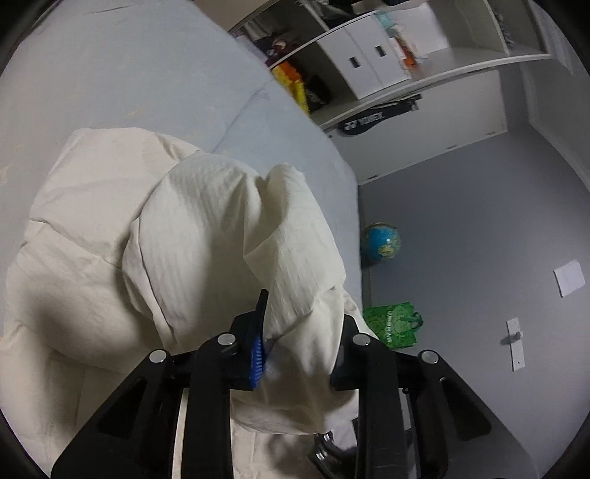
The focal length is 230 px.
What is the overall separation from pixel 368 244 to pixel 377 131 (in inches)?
41.09

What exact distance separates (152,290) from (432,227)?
1916 millimetres

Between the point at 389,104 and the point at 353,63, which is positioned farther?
the point at 389,104

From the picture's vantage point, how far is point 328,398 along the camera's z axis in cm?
7.1

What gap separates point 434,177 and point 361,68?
1.272 m

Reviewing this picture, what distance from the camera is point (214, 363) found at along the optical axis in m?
0.063

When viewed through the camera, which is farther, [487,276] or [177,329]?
[487,276]

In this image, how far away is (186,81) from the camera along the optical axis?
1.129 feet

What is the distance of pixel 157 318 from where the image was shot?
0.124m

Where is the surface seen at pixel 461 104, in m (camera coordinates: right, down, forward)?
(1.483, -1.222, 1.317)

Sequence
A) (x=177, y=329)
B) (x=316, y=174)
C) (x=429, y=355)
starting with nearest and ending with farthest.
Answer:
(x=429, y=355) → (x=177, y=329) → (x=316, y=174)

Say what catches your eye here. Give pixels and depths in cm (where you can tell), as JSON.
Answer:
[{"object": "big cream jacket", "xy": [92, 258]}, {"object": "bed", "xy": [129, 74]}, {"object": "shelves", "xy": [458, 59]}, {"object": "floor", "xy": [479, 240], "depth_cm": 127.5}, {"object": "green bag", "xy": [393, 324], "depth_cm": 127.1}, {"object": "globe", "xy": [382, 243], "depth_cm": 149.7}]

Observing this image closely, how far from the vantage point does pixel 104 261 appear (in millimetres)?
131

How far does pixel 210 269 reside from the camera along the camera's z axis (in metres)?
0.140

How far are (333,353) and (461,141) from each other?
251.3 cm

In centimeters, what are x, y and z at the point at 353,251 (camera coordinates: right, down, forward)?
(20.6, 3.5, 76.9)

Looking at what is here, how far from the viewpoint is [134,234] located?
0.442ft

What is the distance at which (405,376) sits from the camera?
64 millimetres
